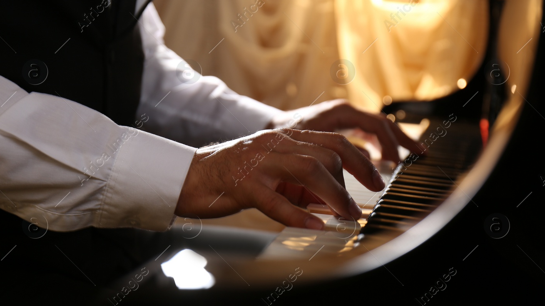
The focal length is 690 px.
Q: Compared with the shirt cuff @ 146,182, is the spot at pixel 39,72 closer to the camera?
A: no
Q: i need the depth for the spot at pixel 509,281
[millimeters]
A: 674 mm from the camera.
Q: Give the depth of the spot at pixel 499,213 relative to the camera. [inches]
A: Maybe 26.4 in.
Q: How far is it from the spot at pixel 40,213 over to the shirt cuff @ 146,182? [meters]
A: Just about 0.126 m.
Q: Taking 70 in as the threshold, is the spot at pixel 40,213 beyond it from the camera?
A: no
